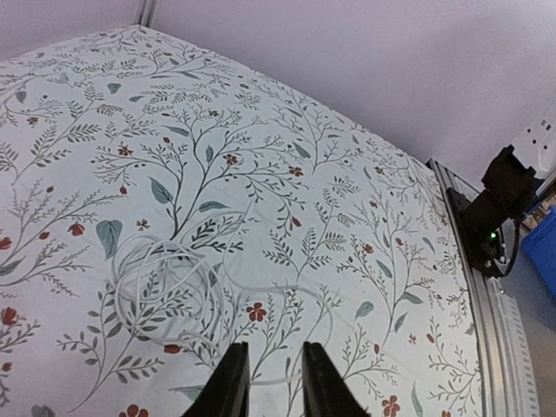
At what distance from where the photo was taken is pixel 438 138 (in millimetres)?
565

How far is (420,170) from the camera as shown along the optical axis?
50.6 cm

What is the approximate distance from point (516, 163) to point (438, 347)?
28.4 centimetres

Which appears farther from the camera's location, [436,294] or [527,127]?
[527,127]

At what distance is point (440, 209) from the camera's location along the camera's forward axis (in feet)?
1.398

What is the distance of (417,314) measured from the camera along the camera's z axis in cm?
24.4

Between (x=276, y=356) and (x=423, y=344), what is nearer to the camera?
(x=276, y=356)

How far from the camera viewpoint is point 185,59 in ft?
1.470

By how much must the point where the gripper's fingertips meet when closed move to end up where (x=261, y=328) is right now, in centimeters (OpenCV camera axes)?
(-0.9, 2.9, 8.9)

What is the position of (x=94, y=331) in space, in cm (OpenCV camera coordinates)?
(-10.3, 7.2, 13.6)

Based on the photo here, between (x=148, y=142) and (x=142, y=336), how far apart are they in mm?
185

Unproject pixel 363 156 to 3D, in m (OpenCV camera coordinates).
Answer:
(0.134, -0.073, 0.434)

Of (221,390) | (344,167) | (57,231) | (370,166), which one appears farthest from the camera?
(370,166)

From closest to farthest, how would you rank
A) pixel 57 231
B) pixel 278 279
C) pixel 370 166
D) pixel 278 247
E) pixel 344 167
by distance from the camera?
pixel 57 231 < pixel 278 279 < pixel 278 247 < pixel 344 167 < pixel 370 166

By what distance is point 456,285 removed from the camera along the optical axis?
0.301m

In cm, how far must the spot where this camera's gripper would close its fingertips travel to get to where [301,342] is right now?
10.2

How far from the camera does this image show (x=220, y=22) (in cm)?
53.3

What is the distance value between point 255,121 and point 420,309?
29.7 centimetres

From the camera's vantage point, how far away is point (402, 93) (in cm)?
52.9

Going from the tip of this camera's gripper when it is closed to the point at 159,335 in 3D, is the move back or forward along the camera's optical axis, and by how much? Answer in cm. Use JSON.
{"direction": "forward", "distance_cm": 5.9}

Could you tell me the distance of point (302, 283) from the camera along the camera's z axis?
222 millimetres

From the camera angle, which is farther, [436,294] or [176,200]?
[436,294]

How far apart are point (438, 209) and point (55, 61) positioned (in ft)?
2.032

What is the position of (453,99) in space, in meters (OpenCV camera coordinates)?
(0.365, -0.216, 0.508)

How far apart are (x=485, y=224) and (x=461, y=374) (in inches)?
10.33

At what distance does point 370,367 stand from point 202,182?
205mm

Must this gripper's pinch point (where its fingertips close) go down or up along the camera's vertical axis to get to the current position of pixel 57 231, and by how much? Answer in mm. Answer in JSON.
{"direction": "up", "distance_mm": 33}
